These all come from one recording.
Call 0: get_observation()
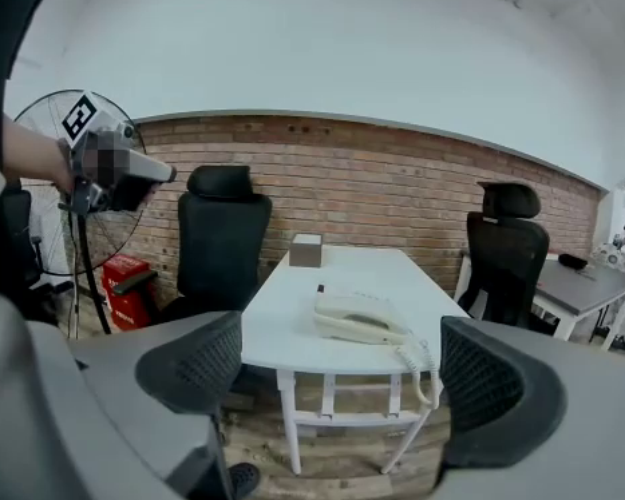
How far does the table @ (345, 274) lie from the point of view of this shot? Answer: The table @ (345, 274) is at a depth of 76.5 centimetres.
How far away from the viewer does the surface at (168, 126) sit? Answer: Seen from the camera, the surface at (168, 126) lies at a depth of 101.3 centimetres.
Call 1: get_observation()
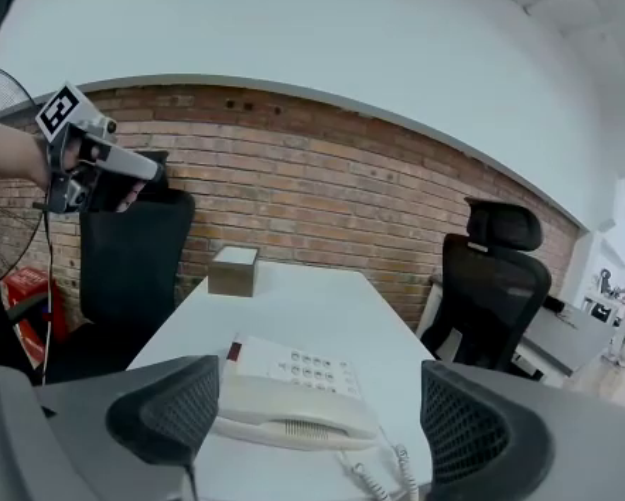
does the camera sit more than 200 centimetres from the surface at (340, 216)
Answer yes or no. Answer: No
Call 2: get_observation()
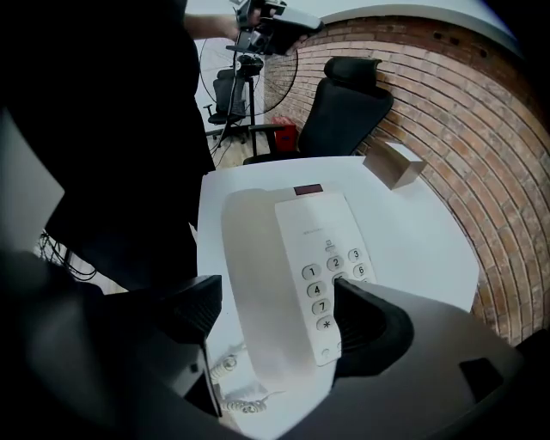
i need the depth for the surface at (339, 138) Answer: The camera depth at the surface at (339, 138) is 61.6 centimetres.
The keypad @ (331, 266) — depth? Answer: Looking through the camera, the keypad @ (331, 266) is about 13.2 centimetres away.
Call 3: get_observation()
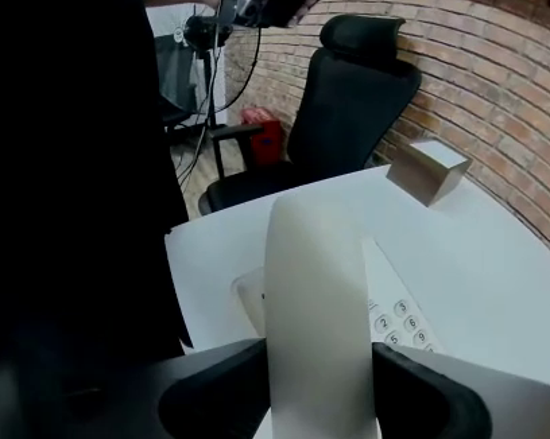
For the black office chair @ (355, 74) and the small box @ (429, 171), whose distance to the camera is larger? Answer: Of the pair the black office chair @ (355, 74) and the small box @ (429, 171), the one farther out is the black office chair.
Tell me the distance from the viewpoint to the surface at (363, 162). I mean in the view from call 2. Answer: The camera's distance to the surface at (363, 162) comes out to 36.2 centimetres.
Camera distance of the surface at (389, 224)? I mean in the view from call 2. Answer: The camera's distance to the surface at (389, 224) comes out to 23.1 centimetres.
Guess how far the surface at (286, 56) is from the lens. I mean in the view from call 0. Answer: The camera's distance to the surface at (286, 56) comes out to 75.7 centimetres.
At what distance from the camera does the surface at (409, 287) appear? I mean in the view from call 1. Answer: Relative to the camera, the surface at (409, 287) sits at a depth of 109.8 centimetres.
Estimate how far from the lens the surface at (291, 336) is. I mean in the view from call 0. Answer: Seen from the camera, the surface at (291, 336) lies at a depth of 43.9 centimetres.
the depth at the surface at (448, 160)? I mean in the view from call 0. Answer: The surface at (448, 160) has a depth from the camera of 97.7 centimetres.
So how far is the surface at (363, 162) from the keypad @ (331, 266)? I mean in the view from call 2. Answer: Straight-line distance, the surface at (363, 162) to the keypad @ (331, 266): 39.5 centimetres.
